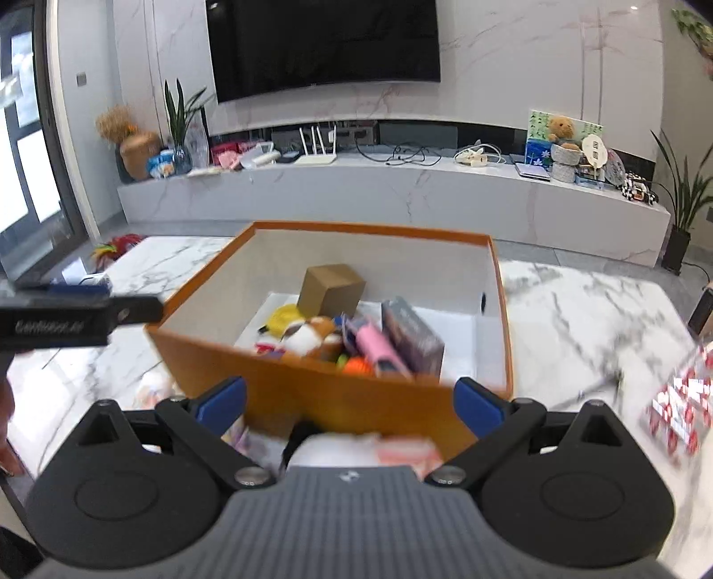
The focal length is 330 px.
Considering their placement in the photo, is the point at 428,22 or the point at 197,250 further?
the point at 428,22

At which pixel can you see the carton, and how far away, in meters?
[332,290], 0.372 meters

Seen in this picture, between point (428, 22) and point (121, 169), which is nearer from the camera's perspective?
point (428, 22)

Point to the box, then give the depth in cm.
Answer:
[311,396], 23.8 cm

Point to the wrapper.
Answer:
(677, 414)

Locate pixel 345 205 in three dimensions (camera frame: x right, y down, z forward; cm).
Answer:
(-3.4, -45.9, 158.2)

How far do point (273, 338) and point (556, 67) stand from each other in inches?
65.75

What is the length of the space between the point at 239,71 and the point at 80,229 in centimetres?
176.2

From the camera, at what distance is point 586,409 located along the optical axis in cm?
7.5

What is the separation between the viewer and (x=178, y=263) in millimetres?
608

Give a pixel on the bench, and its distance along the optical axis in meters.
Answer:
(579, 311), 0.411 meters

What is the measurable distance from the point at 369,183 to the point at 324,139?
39.1cm

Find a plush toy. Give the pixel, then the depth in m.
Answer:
(311, 336), 0.322 m

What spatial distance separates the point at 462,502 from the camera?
0.047m

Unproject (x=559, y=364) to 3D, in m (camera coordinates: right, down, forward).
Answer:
(0.248, 0.078, 0.341)

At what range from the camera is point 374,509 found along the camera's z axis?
0.047 metres

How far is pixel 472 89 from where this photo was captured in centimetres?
127.1

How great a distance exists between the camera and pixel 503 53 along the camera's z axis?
43.53 inches

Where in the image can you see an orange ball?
(358, 367)

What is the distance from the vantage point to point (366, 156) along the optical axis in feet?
5.070

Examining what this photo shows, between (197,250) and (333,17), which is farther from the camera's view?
(333,17)

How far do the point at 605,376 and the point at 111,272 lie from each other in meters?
0.923

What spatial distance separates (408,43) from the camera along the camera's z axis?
1145 mm
